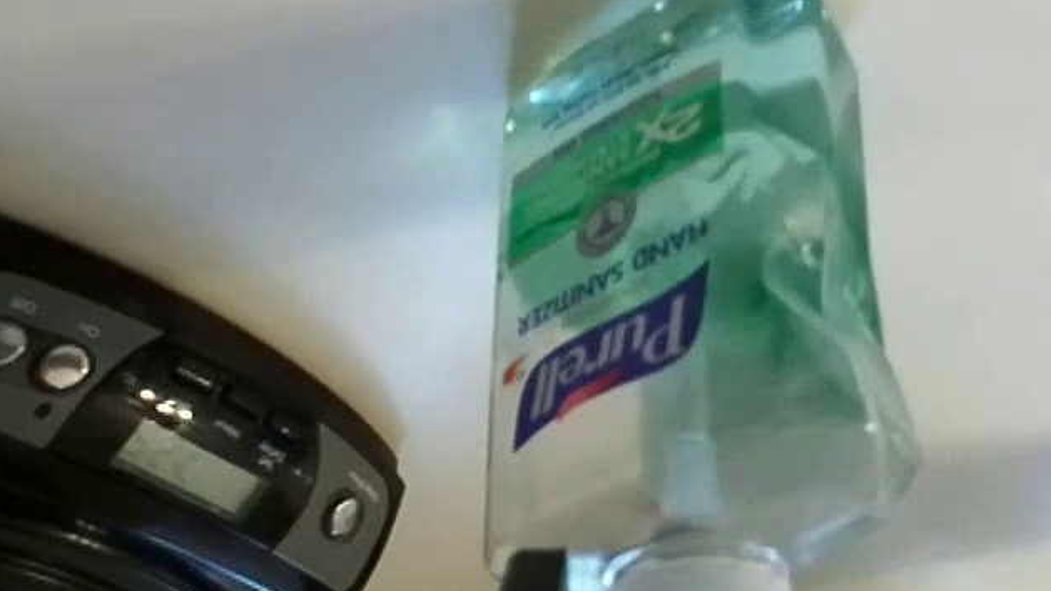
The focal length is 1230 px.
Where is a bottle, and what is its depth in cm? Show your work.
Pixel: (704, 434)
Opposite edges: (495, 383), (904, 404)
Size in pixels = sqrt((904 - 495)^2 + (404 - 383)^2) = 410 px
Actual size ≈ 6.4 cm
Distance from the camera = focal length * actual size / size in pixels = 1230 * 6.4 / 410 = 19.2 cm
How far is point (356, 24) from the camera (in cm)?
23.1
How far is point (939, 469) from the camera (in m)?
0.378
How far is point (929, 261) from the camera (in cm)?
29.3
